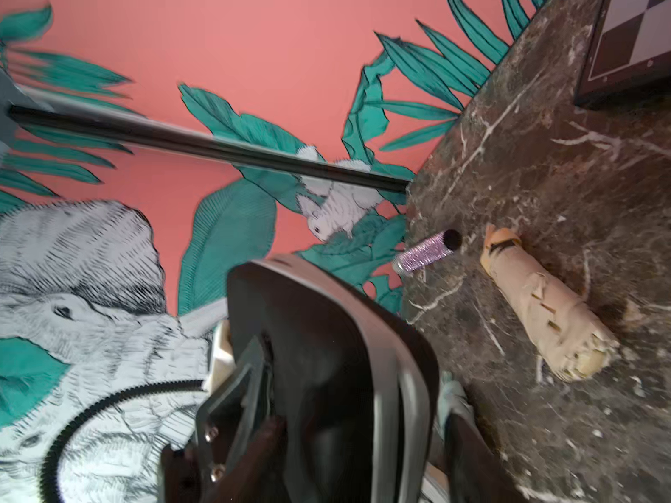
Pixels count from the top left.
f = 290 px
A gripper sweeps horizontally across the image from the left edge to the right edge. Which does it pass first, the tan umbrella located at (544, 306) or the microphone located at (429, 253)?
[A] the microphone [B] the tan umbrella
[A]
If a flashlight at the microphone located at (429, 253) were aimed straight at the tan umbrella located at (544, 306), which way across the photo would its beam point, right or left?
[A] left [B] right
[B]
